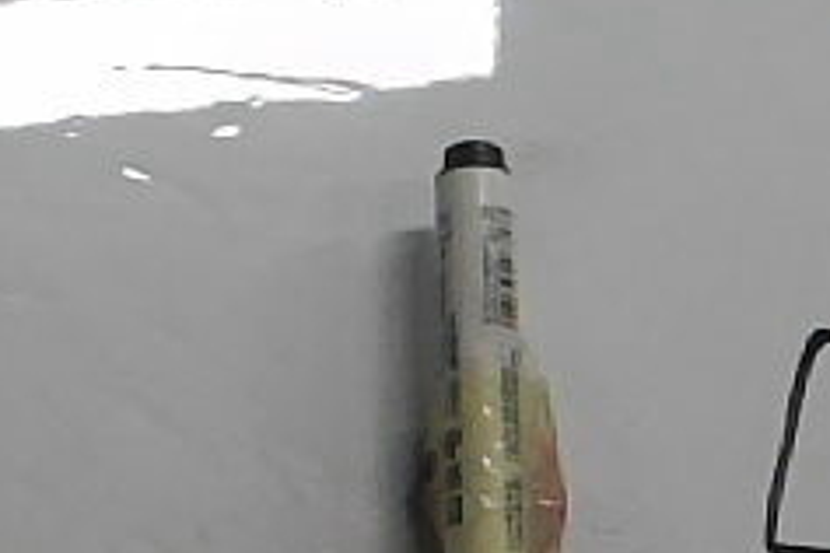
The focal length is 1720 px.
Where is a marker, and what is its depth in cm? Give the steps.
Pixel: (488, 470)
Opposite edges: (429, 434), (555, 434)
Size in the image = 555 - 429 = 126 px
Physical size: about 2.4 cm
Depth = focal length * physical size / size in the image = 1720 * 2.4 / 126 = 32.8 cm
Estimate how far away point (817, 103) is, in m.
0.383
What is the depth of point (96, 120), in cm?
33.9
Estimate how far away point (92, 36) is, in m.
0.344
